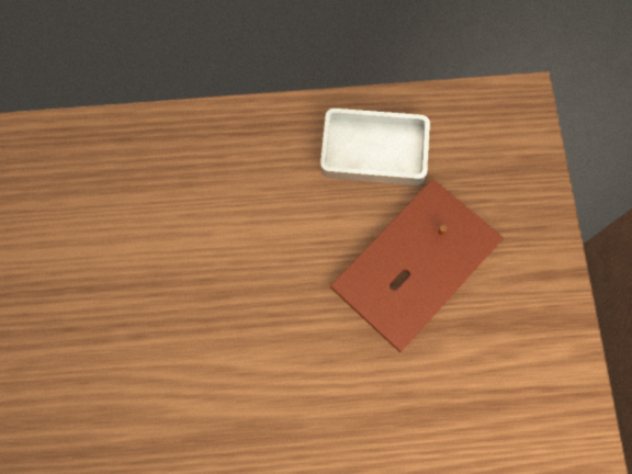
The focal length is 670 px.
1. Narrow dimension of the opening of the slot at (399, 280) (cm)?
0.9
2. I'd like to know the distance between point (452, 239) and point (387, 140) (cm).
12.5
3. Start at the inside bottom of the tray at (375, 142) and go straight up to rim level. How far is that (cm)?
1.7
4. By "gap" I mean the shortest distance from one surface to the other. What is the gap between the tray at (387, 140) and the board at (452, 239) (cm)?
0.6
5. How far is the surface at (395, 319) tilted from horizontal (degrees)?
0
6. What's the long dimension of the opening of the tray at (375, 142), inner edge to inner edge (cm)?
9.9
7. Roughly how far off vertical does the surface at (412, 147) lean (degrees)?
90
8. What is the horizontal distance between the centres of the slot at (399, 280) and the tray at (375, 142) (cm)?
14.2
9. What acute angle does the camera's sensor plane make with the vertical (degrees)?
75
